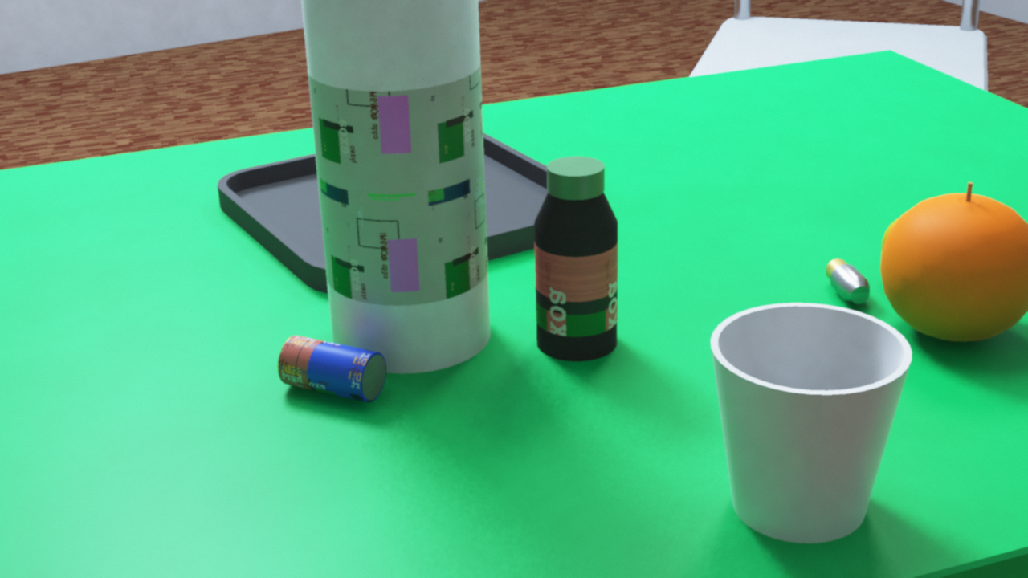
The distance from the cup seen at (803, 435) to the plug seen at (848, 282) is 25.2 centimeters.
The distance between the camera and the cup seen at (803, 435) comes out to 56.1 centimeters.
The camera is separated from the bottle seen at (576, 263) by 72.2 centimeters.
The camera is separated from the point at (746, 437) by 57.8 centimeters.
